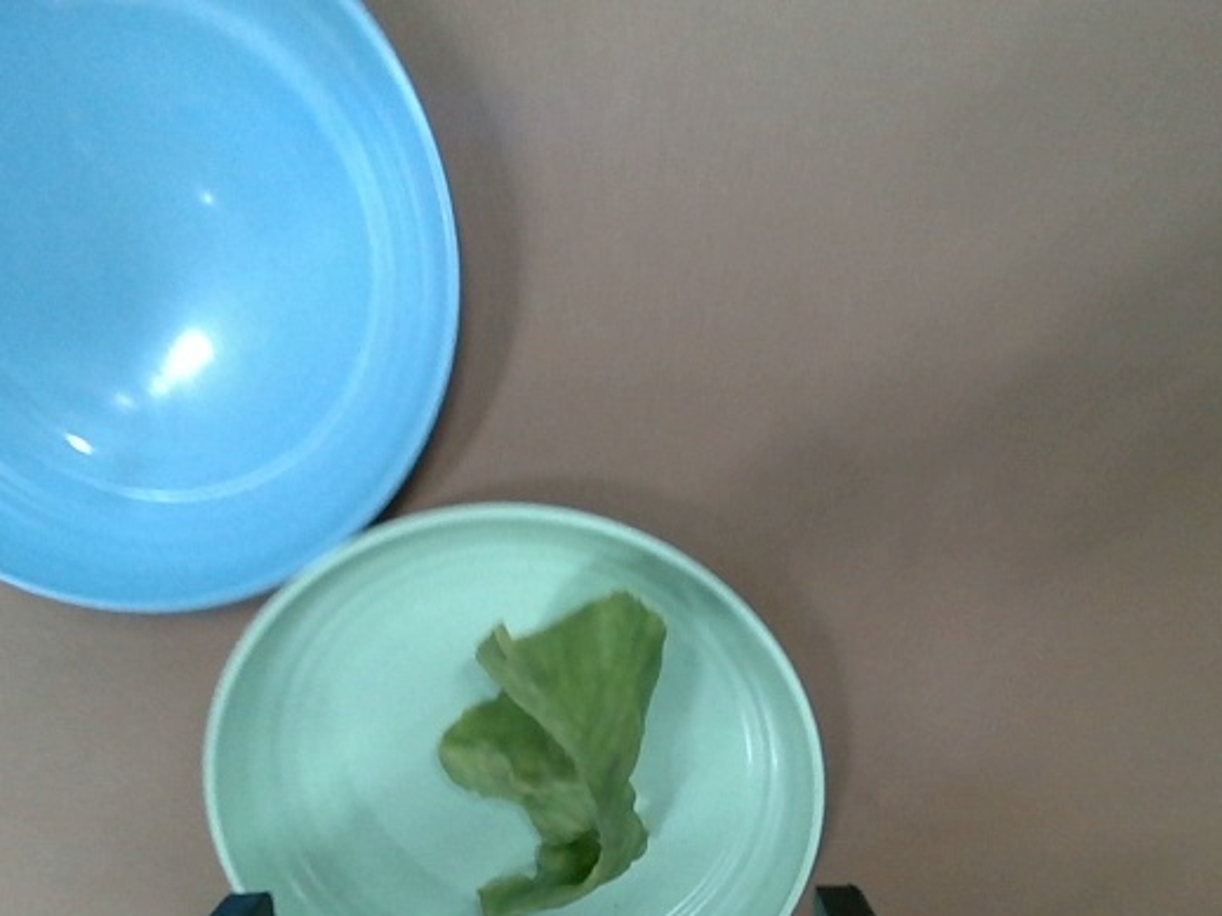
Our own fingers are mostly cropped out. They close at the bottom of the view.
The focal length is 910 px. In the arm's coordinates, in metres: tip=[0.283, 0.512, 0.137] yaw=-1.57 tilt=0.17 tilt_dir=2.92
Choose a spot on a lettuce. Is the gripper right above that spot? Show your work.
Lettuce: at (556, 757)
Spot straight below the gripper: (577, 691)
Gap right in the picture ≈ -0.007 m
Gap up in the picture ≈ -0.023 m
Picture right, in the arm's axes = (cos(yaw), sin(yaw)) = (cos(-1.57), sin(-1.57)) = (0.001, -1.000)
Picture up, in the arm's axes = (-sin(yaw), cos(yaw)) = (1.000, 0.001)
Move = gap right · picture right + gap up · picture up = -0.007 · (0.001, -1.000) + (-0.023) · (1.000, 0.001) = (-0.023, 0.007) m
Target = tip + move = (0.283, 0.512) + (-0.023, 0.007) = (0.260, 0.519) m
Length of the move = √((-0.023)² + 0.007²) = 0.024 m
Lined up (within 0.02 m)? 0.024 ≥ 0.02, so no
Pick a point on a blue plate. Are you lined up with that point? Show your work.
Blue plate: at (133, 283)
Spot straight below the gripper: (577, 691)
Gap right in the picture ≈ -0.125 m
Gap up in the picture ≈ 0.110 m
Picture right, in the arm's axes = (cos(yaw), sin(yaw)) = (cos(-1.57), sin(-1.57)) = (0.001, -1.000)
Picture up, in the arm's axes = (-sin(yaw), cos(yaw)) = (1.000, 0.001)
Move = gap right · picture right + gap up · picture up = -0.125 · (0.001, -1.000) + 0.110 · (1.000, 0.001) = (0.110, 0.125) m
Target = tip + move = (0.283, 0.512) + (0.110, 0.125) = (0.393, 0.637) m
Length of the move = √(0.110² + 0.125²) = 0.167 m
Lined up (within 0.02 m)? 0.167 ≥ 0.02, so no
